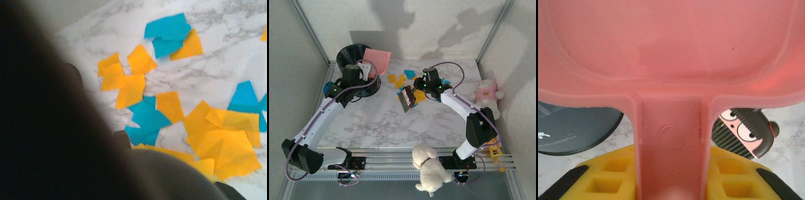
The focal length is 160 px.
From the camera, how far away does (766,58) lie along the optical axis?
3.24 inches

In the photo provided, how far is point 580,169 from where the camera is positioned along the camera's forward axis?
0.060m

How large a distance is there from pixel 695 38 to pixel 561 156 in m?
0.359

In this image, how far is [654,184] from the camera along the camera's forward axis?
2.38 inches

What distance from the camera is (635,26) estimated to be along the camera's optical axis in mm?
86

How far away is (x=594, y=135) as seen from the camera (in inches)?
11.74

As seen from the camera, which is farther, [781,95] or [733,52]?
[733,52]

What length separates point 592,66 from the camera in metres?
0.090

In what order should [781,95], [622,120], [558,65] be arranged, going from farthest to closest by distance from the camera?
[622,120]
[558,65]
[781,95]

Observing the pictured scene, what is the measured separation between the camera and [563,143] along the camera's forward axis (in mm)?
248

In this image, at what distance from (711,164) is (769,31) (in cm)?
7.1

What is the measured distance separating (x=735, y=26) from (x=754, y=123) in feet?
0.809

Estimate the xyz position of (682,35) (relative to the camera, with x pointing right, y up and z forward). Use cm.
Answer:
(0.6, 3.4, 8.6)

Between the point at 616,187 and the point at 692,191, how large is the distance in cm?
2.8

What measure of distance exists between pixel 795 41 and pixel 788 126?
449 millimetres

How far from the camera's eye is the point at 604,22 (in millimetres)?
86

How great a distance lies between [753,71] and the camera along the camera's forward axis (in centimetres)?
8.3

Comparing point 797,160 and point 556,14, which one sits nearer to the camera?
point 556,14

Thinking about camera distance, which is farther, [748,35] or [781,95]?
[748,35]

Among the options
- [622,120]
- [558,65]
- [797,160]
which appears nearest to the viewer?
[558,65]

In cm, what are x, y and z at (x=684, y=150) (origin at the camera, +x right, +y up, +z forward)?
(0.5, -1.8, 5.8)

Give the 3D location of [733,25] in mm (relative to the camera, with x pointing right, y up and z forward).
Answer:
(32, 38, 84)

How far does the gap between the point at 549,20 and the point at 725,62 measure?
0.311 ft
